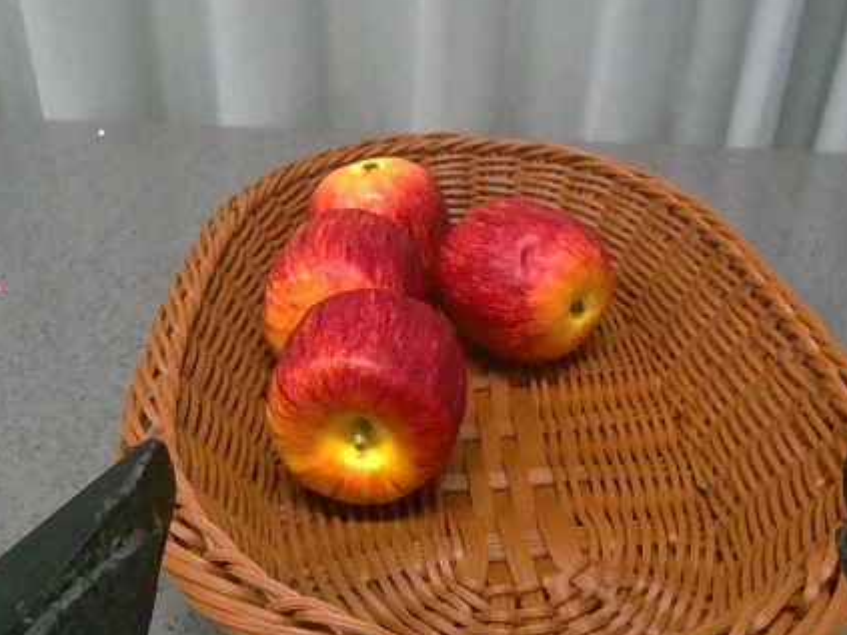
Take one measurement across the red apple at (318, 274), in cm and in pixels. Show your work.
Physical size ≈ 6.4 cm
Endpoints: (265, 294), (414, 240)
Apparent size = √((414 - 265)² + (294 - 240)²) = 158 px
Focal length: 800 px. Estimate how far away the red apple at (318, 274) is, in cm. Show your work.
Distance from the camera = focal length · physical size / apparent size = 800 · 6.4 / 158 = 32.4 cm
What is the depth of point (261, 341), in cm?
33.2
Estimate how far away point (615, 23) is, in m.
0.615
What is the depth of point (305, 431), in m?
0.250
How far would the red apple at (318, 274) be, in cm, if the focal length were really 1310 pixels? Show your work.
Distance from the camera = focal length · physical size / apparent size = 1310 · 6.4 / 158 = 53.1 cm
